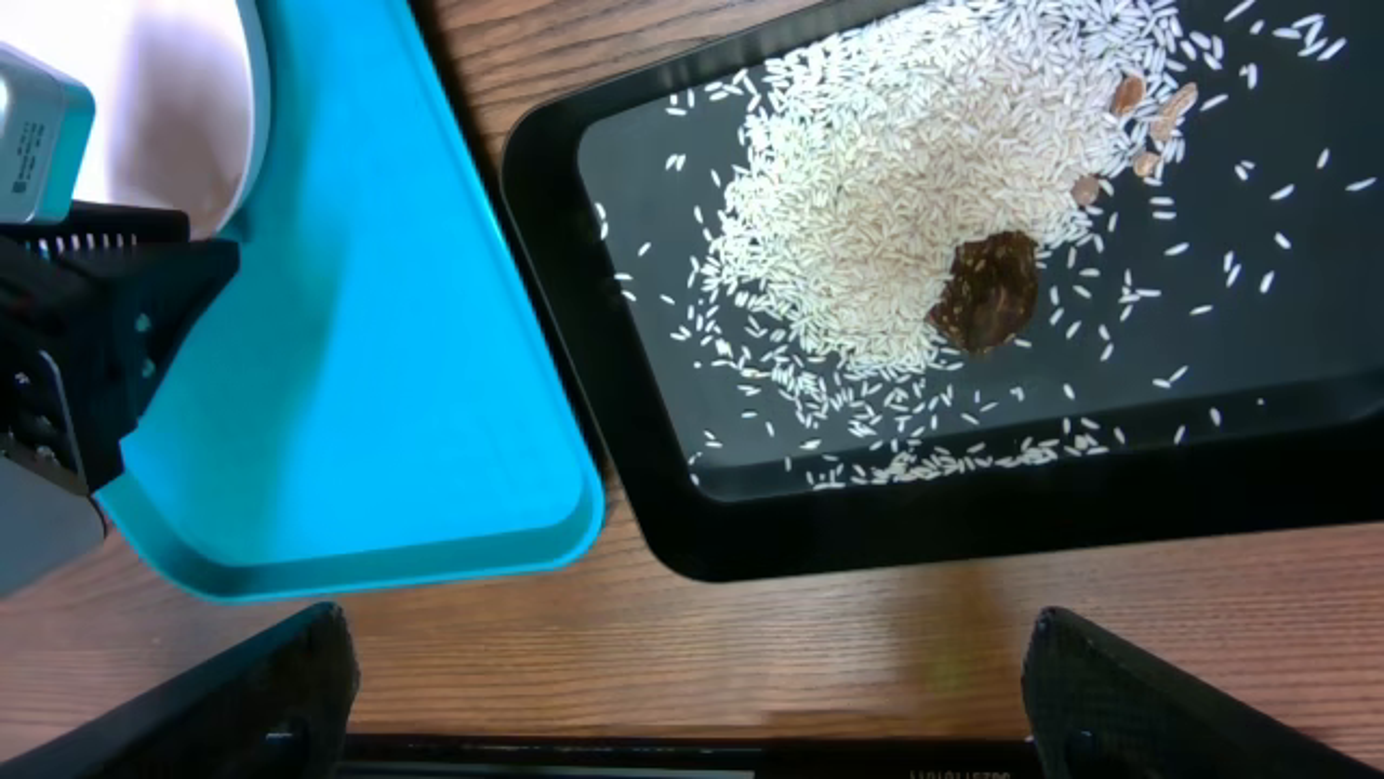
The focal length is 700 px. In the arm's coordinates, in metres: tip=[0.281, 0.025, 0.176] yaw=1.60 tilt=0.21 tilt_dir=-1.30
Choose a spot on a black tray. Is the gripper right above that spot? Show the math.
Black tray: at (1266, 474)
Going straight down, the gripper lands at: (793, 258)
Gap right in the picture ≈ 0.166 m
Gap up in the picture ≈ -0.061 m
Picture right, in the arm's axes = (cos(yaw), sin(yaw)) = (cos(1.60), sin(1.60)) = (-0.029, 1.000)
Picture up, in the arm's axes = (-sin(yaw), cos(yaw)) = (-1.000, -0.029)
Move = gap right × picture right + gap up × picture up = 0.166 × (-0.029, 1.000) + (-0.061) × (-1.000, -0.029) = (0.056, 0.168) m
Goal = tip + move = (0.281, 0.025) + (0.056, 0.168) = (0.337, 0.193) m
Length of the move = √(0.056² + 0.168²) = 0.177 m
Lined up (within 0.02 m)? 0.177 ≥ 0.02, so no
